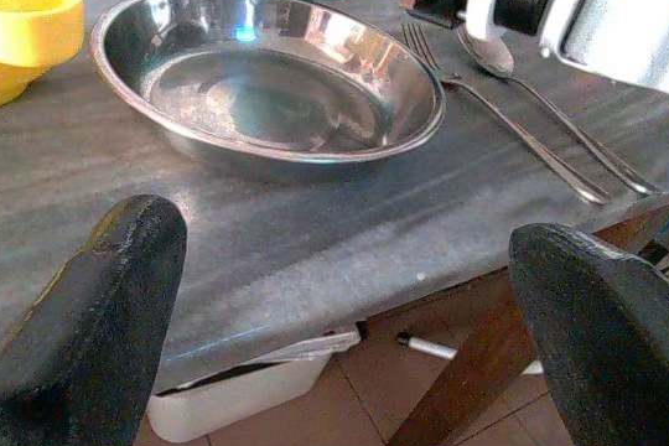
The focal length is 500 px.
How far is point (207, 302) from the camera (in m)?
0.16
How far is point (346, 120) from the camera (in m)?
0.26
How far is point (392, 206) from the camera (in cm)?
21.7
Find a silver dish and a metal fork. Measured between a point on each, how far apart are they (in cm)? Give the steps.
Silver dish: pixel (269, 87), depth ≈ 26.2 cm
Metal fork: pixel (580, 183), depth ≈ 26.0 cm
Difference across the image ≈ 17.0 cm
Depth difference = 26.2 - 26.0 = 0.2 cm
Distance = √(difference across the image² + depth difference²) = √(17.0² + 0.2²) = 17.0 cm
